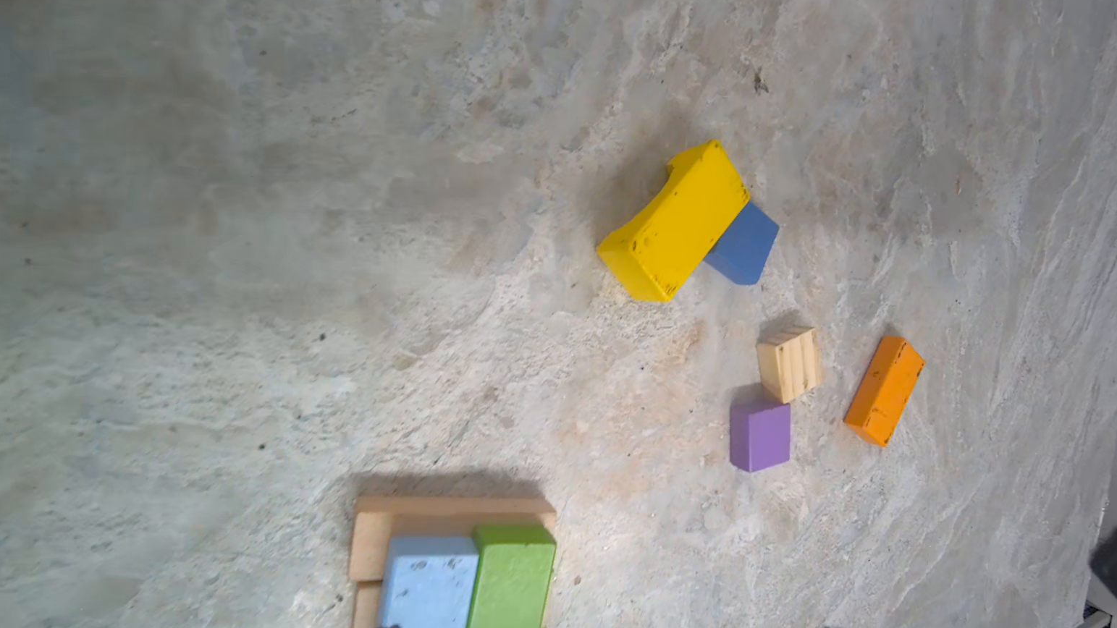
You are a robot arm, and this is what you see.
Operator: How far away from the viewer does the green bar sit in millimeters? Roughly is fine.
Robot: ~181 mm
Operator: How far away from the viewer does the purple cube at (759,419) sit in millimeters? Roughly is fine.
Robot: ~247 mm
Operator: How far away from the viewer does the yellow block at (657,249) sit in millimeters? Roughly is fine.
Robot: ~189 mm
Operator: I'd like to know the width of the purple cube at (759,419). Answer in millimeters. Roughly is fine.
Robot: ~33 mm
